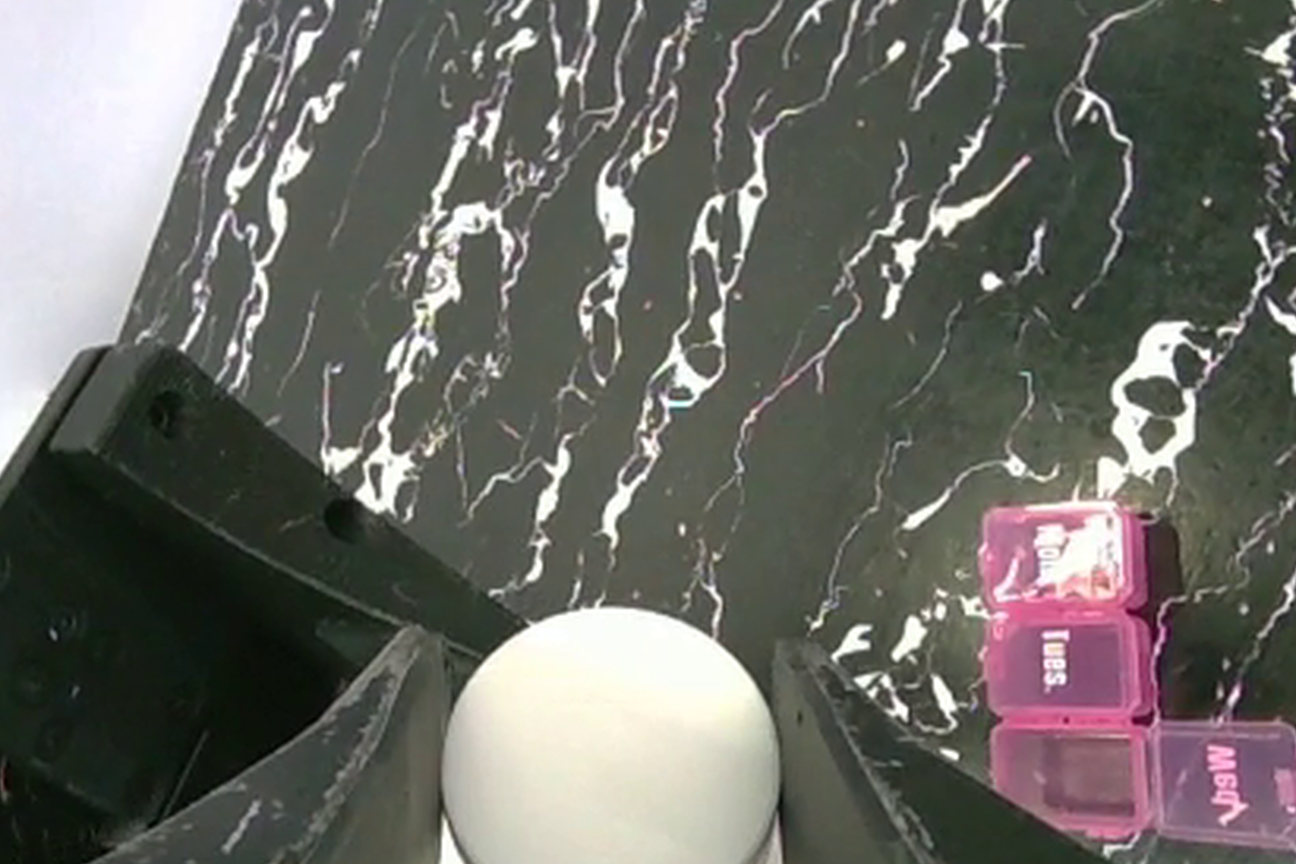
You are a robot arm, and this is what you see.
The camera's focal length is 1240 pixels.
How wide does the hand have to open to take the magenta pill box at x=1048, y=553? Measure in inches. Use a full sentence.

In reality, the magenta pill box at x=1048, y=553 is 1.1 in wide.

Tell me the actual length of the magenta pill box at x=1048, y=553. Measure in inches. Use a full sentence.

The maximum extent of the magenta pill box at x=1048, y=553 is roughly 1.6 in.

